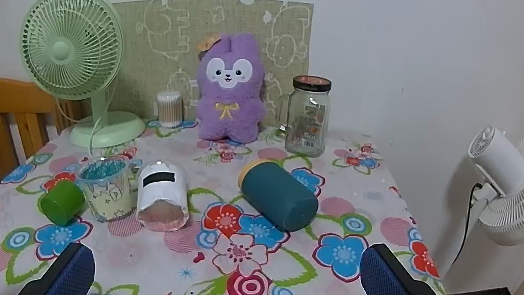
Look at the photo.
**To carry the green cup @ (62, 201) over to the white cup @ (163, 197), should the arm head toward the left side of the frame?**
no

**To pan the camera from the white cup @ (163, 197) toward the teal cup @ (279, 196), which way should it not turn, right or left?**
left

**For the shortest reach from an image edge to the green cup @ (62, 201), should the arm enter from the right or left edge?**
left

